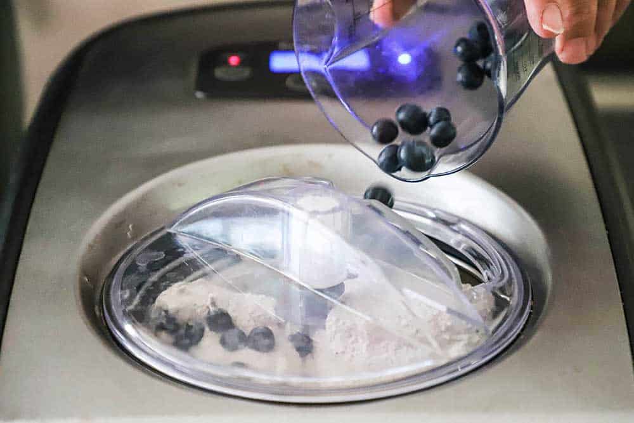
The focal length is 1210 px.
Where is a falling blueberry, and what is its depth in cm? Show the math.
Pixel: (416, 155)
Opposite edges: (399, 147), (433, 164)
Apparent span = sqrt((433 - 399)**2 + (164 - 147)**2) = 38 px
Actual span ~ 1.7 cm
Distance from the camera = focal length * actual span / apparent span = 1210 * 1.7 / 38 = 54.1 cm
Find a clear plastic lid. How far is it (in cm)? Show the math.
Pixel: (304, 298)
Opposite edges: (107, 286), (522, 317)
Apparent span = sqrt((522 - 107)**2 + (317 - 286)**2) = 416 px
Actual span ~ 17.0 cm
Distance from the camera = focal length * actual span / apparent span = 1210 * 17.0 / 416 = 49.4 cm
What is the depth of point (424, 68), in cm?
58.1
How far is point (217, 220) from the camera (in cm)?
52.8
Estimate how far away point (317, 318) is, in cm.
49.0
